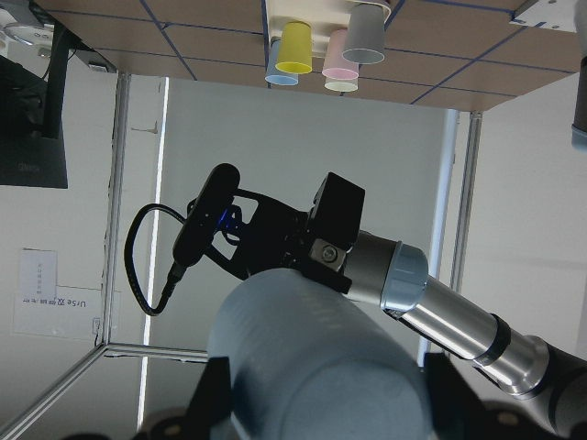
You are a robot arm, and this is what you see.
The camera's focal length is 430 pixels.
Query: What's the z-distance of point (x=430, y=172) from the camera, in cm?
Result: 258.0 centimeters.
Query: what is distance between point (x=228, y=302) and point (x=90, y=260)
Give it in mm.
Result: 2704 millimeters.
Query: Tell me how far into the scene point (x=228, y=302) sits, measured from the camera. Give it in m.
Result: 0.185 meters.
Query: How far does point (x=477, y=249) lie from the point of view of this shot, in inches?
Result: 102.6 inches.
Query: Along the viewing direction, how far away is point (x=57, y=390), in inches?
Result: 42.2 inches.
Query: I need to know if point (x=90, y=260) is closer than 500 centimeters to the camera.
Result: Yes.
